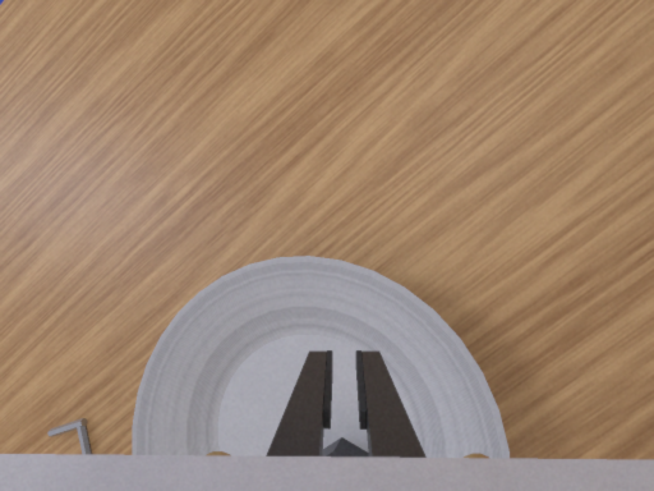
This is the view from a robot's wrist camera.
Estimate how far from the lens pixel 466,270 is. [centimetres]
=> I'd say 19.1 cm.
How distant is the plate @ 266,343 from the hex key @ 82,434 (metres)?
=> 0.131 m
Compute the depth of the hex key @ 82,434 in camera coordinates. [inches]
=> It's 9.2 in away.
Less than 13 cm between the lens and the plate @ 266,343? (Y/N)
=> N
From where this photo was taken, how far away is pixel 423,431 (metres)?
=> Somewhere near 0.183 m.
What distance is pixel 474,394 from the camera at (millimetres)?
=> I'd estimate 167 mm.
